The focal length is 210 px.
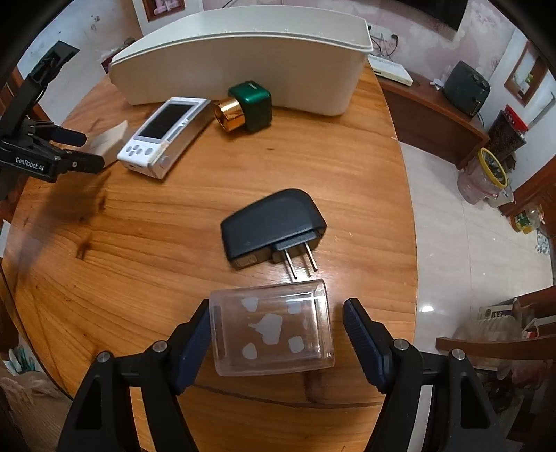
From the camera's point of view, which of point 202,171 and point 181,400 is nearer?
point 181,400

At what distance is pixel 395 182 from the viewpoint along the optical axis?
15.3 cm

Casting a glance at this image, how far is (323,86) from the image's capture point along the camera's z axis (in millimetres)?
139

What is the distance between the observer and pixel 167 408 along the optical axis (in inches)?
1.62

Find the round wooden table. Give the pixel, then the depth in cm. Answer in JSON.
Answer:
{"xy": [139, 243], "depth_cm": 13.4}

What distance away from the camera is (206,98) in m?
0.18

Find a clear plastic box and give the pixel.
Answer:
[271,327]

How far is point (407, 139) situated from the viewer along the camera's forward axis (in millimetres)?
963

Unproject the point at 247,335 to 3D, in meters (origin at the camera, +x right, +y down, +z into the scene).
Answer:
(-0.016, 0.043, 0.096)

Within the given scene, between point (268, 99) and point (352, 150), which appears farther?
point (352, 150)

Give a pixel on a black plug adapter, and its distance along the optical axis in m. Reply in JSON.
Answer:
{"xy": [271, 222], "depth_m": 0.115}

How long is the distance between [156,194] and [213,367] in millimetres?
133

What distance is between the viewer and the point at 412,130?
34.74 inches

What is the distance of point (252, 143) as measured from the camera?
0.533 ft

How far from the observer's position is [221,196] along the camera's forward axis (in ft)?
0.48

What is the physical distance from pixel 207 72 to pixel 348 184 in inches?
6.48

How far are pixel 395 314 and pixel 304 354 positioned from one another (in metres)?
0.07

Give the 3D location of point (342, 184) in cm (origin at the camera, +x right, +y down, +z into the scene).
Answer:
(4.5, -4.6, 15.1)

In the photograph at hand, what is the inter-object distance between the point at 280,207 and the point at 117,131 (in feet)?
0.62
